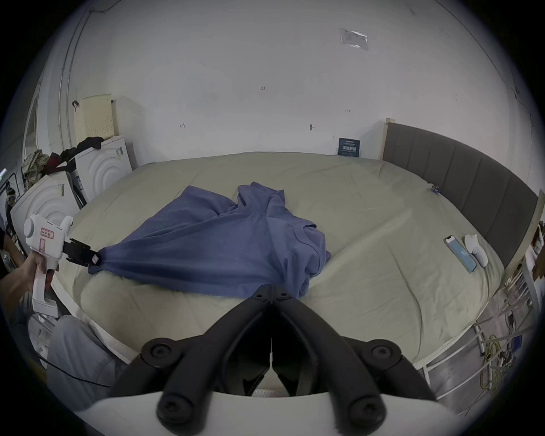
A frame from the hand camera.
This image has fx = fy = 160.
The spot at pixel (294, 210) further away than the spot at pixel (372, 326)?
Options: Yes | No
Yes
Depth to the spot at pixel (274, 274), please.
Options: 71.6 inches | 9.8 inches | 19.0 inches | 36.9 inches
9.8 inches
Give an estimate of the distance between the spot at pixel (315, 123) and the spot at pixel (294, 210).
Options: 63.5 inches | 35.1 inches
35.1 inches
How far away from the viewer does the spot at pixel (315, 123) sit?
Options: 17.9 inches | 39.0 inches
39.0 inches
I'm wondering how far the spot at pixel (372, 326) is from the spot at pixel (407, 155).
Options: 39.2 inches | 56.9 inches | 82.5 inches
39.2 inches
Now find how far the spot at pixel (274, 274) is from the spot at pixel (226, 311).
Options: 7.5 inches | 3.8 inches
3.8 inches
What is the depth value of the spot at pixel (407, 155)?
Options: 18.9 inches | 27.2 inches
27.2 inches
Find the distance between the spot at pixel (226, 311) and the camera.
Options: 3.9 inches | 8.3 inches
8.3 inches
